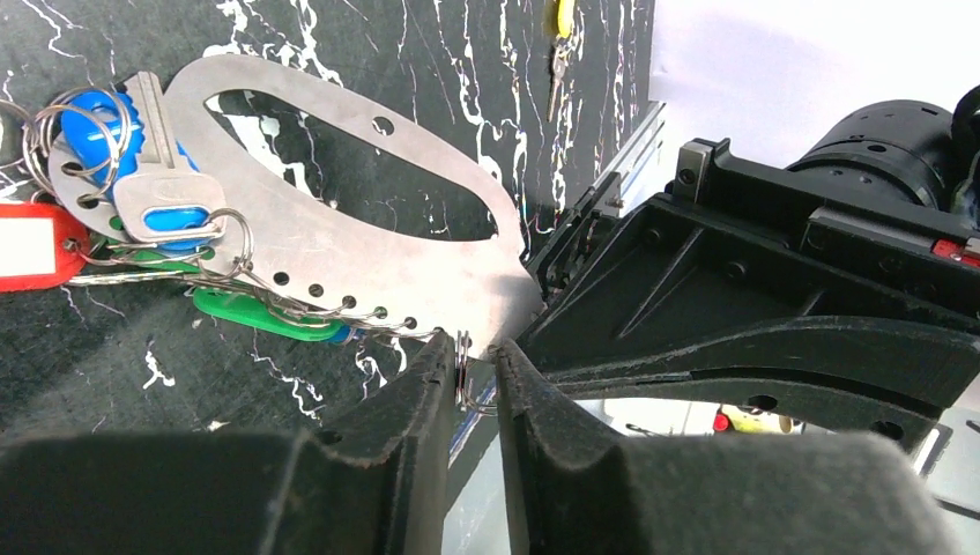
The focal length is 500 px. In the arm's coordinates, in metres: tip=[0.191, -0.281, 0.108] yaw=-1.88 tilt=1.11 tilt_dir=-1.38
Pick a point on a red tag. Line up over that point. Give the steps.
Red tag: pixel (35, 243)
Spot straight below the gripper: (263, 277)
Offset right in the image: about -0.064 m
Offset up in the image: about 0.035 m
Image right, in the arm's axes = (cos(yaw), sin(yaw)) = (cos(-1.88), sin(-1.88)) = (-0.304, -0.953)
Image up, in the arm's axes = (-sin(yaw), cos(yaw)) = (0.953, -0.304)
Move = offset right * image right + offset up * image up = -0.064 * (-0.304, -0.953) + 0.035 * (0.953, -0.304) = (0.053, 0.050) m
Target = tip + move = (0.191, -0.281) + (0.053, 0.050) = (0.244, -0.231) m
Length of the move = sqrt(0.053^2 + 0.050^2) = 0.073 m
Lined up to begin with (within 0.02 m)? 0.073 >= 0.02, so no
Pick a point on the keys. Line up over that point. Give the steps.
Keys: pixel (162, 174)
Spot straight below the gripper: (263, 277)
Offset right in the image: about -0.041 m
Offset up in the image: about 0.051 m
Image right, in the arm's axes = (cos(yaw), sin(yaw)) = (cos(-1.88), sin(-1.88)) = (-0.304, -0.953)
Image up, in the arm's axes = (-sin(yaw), cos(yaw)) = (0.953, -0.304)
Move = offset right * image right + offset up * image up = -0.041 * (-0.304, -0.953) + 0.051 * (0.953, -0.304) = (0.061, 0.024) m
Target = tip + move = (0.191, -0.281) + (0.061, 0.024) = (0.252, -0.257) m
Length of the move = sqrt(0.061^2 + 0.024^2) = 0.066 m
Lined up to begin with (within 0.02 m)? 0.066 >= 0.02, so no
